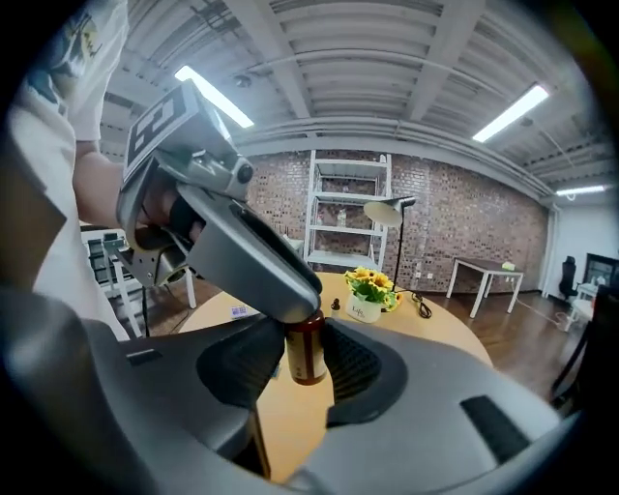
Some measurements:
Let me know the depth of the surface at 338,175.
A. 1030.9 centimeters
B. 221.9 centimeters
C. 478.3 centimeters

B

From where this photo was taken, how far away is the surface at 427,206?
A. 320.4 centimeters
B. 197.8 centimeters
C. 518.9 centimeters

B

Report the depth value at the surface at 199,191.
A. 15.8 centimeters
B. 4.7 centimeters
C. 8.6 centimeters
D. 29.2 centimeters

C

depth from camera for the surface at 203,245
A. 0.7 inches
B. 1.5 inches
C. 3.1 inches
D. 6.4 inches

C

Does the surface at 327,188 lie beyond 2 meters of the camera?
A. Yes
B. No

A

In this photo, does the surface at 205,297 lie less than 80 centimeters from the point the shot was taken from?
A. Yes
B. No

B

